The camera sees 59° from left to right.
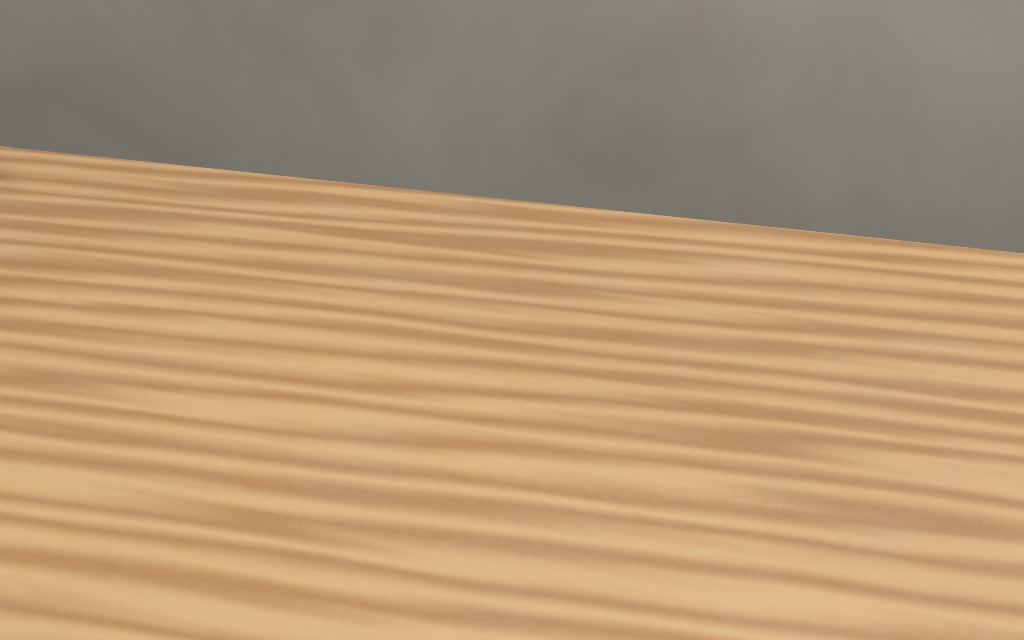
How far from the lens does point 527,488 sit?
36.1 centimetres

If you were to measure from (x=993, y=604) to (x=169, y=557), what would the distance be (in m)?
0.29

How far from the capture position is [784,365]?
1.375 feet

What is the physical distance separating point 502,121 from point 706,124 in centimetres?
39.0

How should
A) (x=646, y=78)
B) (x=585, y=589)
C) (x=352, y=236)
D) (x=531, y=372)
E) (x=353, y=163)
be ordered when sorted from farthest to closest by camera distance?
(x=353, y=163) > (x=646, y=78) > (x=352, y=236) > (x=531, y=372) > (x=585, y=589)

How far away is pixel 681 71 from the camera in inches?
64.95

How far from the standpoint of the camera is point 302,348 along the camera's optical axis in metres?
0.43

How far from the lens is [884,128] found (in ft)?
5.37

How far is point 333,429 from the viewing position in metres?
0.39

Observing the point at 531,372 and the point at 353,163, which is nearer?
the point at 531,372

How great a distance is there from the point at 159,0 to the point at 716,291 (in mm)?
1651

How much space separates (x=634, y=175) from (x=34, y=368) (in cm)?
148.3

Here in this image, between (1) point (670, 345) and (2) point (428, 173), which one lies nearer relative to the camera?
(1) point (670, 345)

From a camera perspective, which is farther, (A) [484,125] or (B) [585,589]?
(A) [484,125]

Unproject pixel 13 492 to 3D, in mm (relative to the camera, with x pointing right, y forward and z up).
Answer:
(-197, 361, -68)

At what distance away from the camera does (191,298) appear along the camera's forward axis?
1.515 ft

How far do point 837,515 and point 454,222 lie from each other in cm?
26.4

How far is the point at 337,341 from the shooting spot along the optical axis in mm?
434

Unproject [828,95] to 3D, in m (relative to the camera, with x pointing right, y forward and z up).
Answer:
(0.561, 1.621, 0.398)

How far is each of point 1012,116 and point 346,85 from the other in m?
1.22

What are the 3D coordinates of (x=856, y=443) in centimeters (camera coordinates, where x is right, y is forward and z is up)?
(14.3, 38.0, -5.1)

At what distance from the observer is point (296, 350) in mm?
429

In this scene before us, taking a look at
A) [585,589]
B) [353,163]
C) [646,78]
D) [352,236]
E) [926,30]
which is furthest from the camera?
[353,163]
